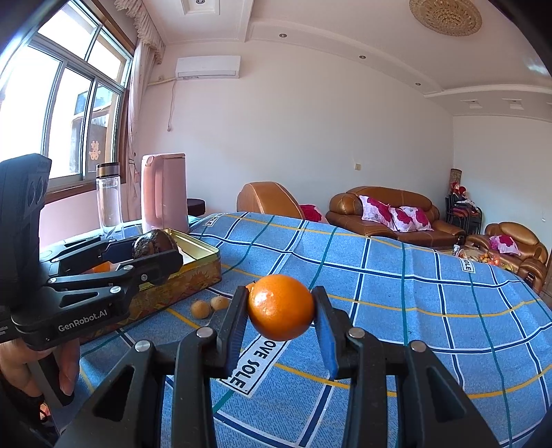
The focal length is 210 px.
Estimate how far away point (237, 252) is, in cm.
44.1
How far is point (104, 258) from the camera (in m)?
0.14
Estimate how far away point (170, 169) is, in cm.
44.9
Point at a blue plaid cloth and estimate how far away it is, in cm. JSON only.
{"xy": [435, 304], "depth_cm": 26.2}
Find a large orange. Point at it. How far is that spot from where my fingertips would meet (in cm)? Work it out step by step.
Where the fingertips would meet: at (280, 295), depth ≈ 12.9 cm
Large orange: at (280, 302), depth ≈ 9.5 cm
Ahead = object depth - fingertip depth = 9.5 - 12.9 = -3.4 cm
Right of the fingertips ≈ 0.0 cm
Down from the fingertips ≈ -0.6 cm
Distance = sqrt(ahead^2 + right^2 + down^2) = sqrt((-3.4)^2 + 0.0^2 + (-0.6)^2) = 3.5 cm
